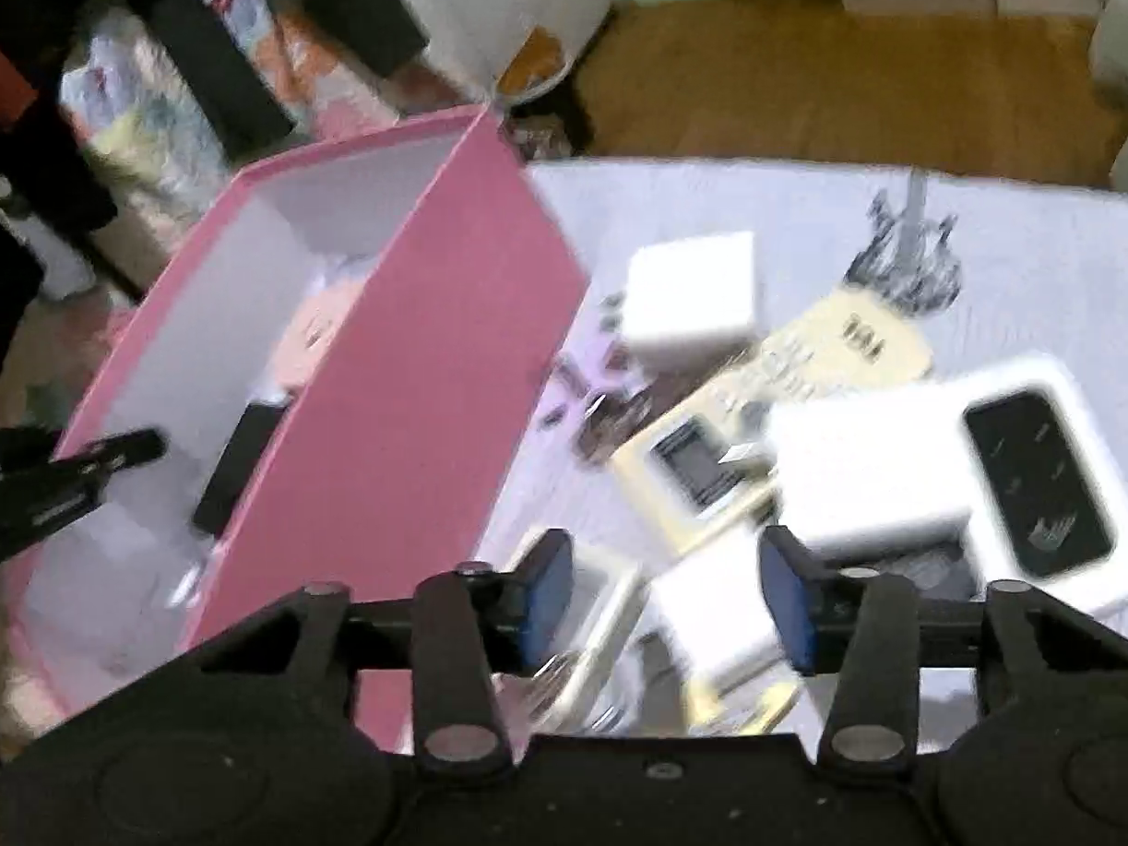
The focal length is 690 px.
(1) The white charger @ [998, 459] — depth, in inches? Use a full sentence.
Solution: Looking through the camera, the white charger @ [998, 459] is about 8.2 in away.
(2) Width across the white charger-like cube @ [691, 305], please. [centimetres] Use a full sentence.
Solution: To fit around the white charger-like cube @ [691, 305], the fingers should spread 5.5 cm.
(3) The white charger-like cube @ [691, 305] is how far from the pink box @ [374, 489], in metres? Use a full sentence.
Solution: The straight-line distance between the pink box @ [374, 489] and the white charger-like cube @ [691, 305] is 0.136 m.
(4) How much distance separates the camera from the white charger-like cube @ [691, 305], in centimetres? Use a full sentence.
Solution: Along the camera's viewing axis, the white charger-like cube @ [691, 305] is 26.6 cm out.
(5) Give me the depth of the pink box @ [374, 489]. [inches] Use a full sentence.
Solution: The range from the camera to the pink box @ [374, 489] is 8.5 in.
